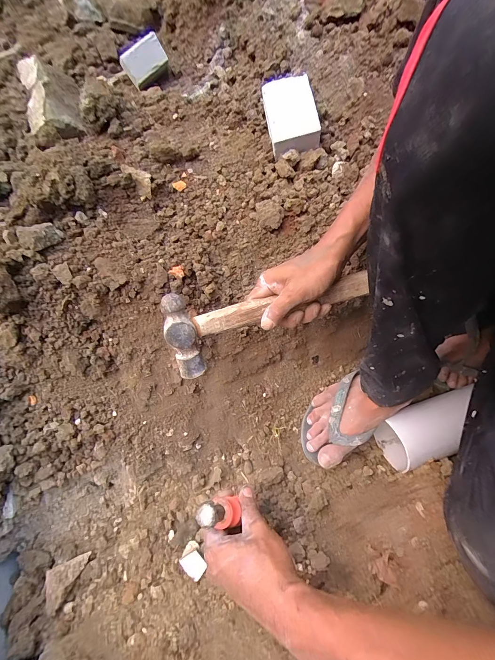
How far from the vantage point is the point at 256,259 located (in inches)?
18.25

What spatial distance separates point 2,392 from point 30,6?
1.182 m

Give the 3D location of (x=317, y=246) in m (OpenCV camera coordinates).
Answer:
(0.085, -0.101, 0.355)

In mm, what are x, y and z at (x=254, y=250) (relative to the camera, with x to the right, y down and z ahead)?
(11, -126, 461)

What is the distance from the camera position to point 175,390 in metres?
0.457

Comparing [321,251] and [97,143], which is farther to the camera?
[97,143]

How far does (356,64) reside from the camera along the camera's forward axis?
1.461ft

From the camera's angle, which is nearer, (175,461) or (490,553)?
(490,553)

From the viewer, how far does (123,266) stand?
15.80 inches

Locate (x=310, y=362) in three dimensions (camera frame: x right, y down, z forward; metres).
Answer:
(0.108, 0.056, 0.497)

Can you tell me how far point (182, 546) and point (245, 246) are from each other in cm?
45.4

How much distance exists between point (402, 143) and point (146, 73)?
54.2cm

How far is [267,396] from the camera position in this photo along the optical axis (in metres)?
0.484

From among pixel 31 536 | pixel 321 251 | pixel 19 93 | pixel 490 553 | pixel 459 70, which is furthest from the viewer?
pixel 19 93

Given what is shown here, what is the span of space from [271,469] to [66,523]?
0.330m

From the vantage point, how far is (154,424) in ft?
1.502

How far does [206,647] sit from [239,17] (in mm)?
914

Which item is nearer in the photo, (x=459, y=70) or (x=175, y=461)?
(x=459, y=70)

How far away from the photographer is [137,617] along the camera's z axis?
1.223 feet

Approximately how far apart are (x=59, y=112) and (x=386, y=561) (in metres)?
0.764

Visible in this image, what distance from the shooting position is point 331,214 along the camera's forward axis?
0.455 m

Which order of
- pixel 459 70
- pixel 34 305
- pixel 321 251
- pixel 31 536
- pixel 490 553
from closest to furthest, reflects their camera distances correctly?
pixel 459 70 < pixel 490 553 < pixel 321 251 < pixel 34 305 < pixel 31 536

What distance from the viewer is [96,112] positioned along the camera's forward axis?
1.435ft
